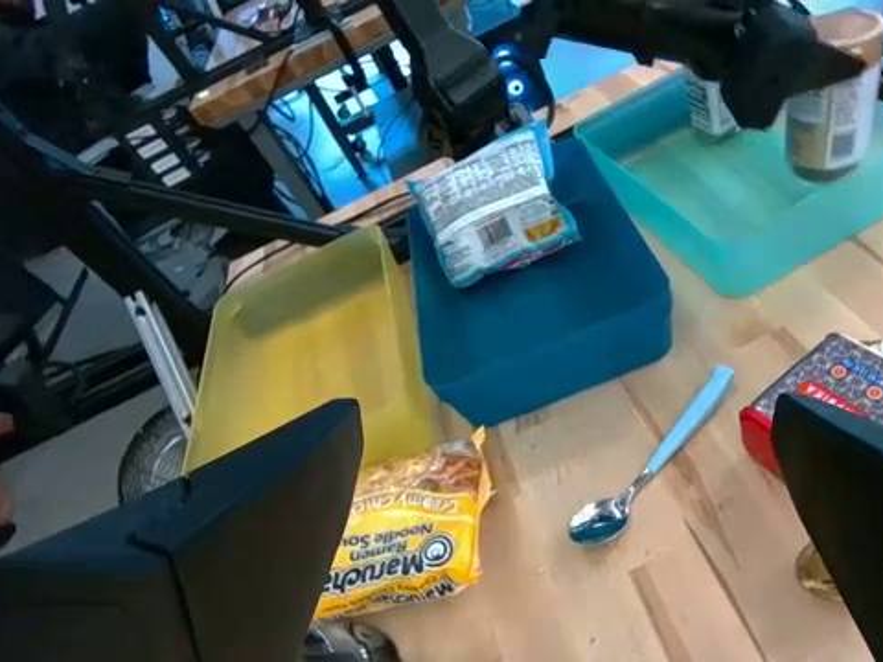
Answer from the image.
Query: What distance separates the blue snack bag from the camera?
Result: It's roughly 21.4 inches from the lens.
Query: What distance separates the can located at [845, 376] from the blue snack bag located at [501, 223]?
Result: My estimate is 12.3 inches.
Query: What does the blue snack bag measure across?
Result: roughly 4.6 inches
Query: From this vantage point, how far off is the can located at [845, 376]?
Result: Maybe 13.3 inches.
